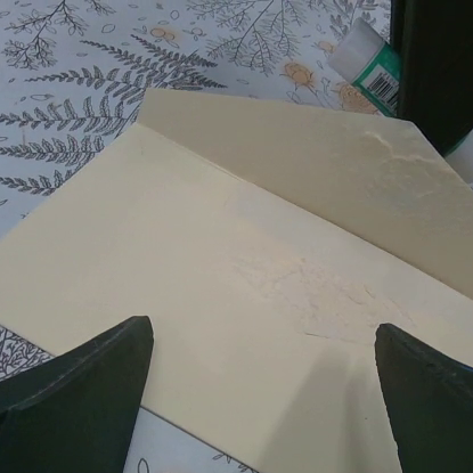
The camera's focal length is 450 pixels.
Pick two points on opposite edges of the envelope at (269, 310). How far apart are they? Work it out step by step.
Real size ≈ 13.1 cm
Edge pixels: (198, 436), (381, 117)
Apparent size = √((381 - 198)² + (436 - 117)²) = 368 px
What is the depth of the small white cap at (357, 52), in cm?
16.7
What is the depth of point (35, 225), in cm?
16.7
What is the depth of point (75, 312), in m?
0.153
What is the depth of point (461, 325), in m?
0.191
